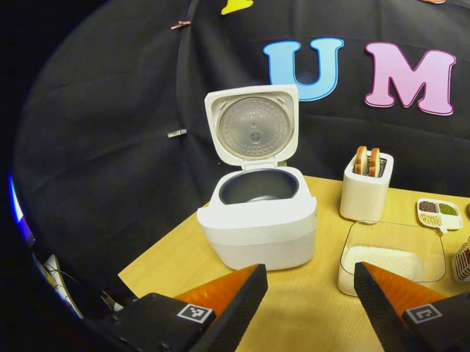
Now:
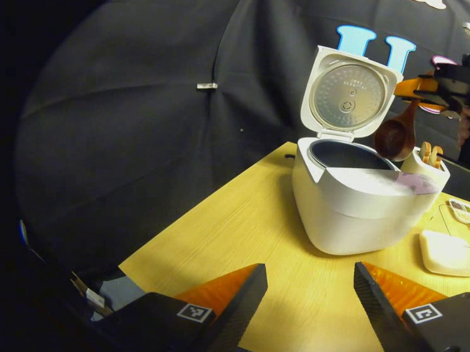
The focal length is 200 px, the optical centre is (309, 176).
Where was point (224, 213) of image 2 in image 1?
[182, 240]
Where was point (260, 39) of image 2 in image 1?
[206, 80]
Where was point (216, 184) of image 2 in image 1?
hidden
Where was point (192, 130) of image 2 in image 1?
[176, 171]
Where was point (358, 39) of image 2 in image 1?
[285, 54]
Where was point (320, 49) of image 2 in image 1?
[207, 98]
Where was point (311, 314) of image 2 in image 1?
hidden
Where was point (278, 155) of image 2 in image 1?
hidden
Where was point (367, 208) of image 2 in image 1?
[226, 239]
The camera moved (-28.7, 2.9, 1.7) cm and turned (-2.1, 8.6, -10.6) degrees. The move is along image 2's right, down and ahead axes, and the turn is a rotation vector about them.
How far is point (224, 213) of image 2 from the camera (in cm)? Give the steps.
Match in image 1: (182, 240)
Lens distortion: too large to triangulate
Depth ≈ 40.3 cm
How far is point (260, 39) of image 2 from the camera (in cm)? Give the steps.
Match in image 1: (206, 80)
Lens distortion: too large to triangulate
Depth ≈ 66.0 cm
